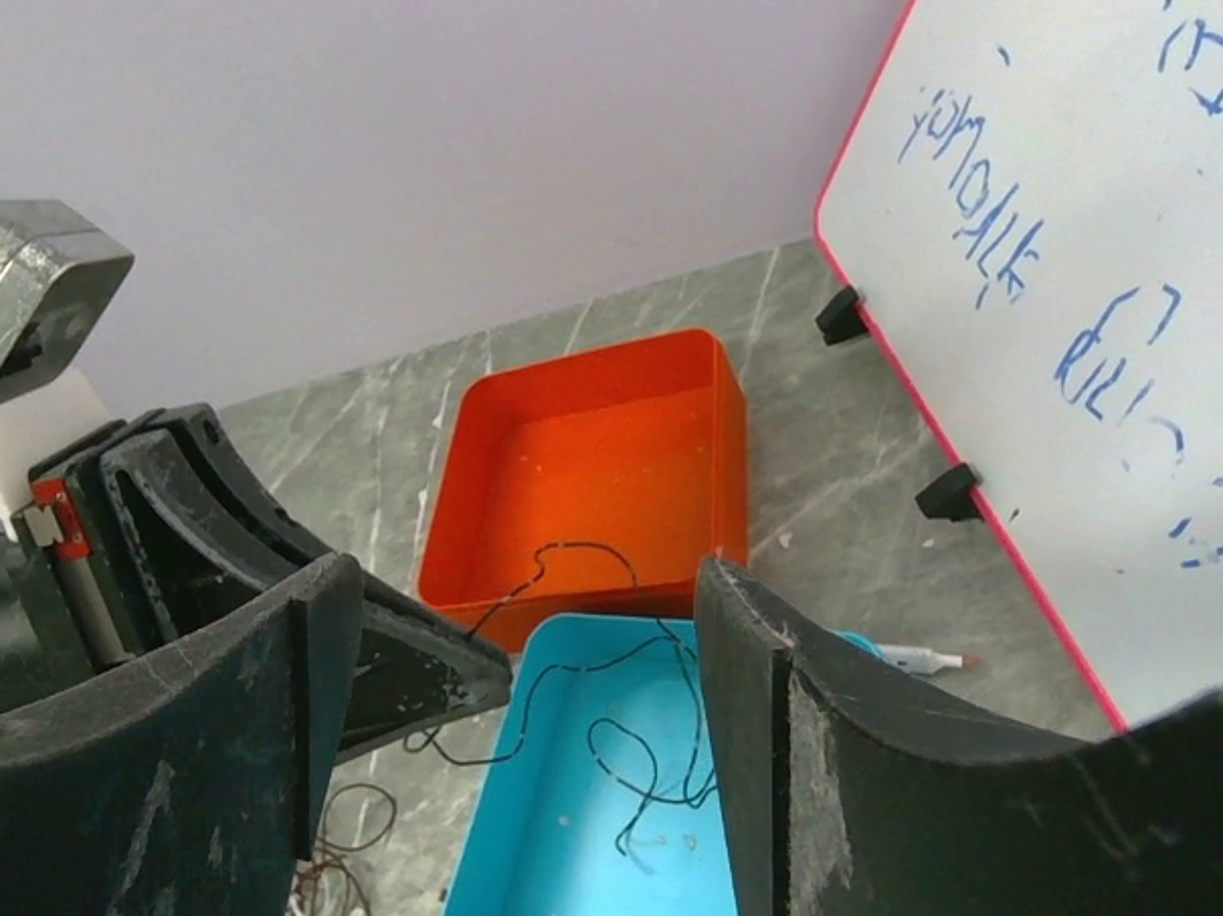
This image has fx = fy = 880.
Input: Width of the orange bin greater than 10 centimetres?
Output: Yes
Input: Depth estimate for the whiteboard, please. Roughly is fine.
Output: I'd say 37 centimetres.
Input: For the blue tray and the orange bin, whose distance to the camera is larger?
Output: That would be the orange bin.
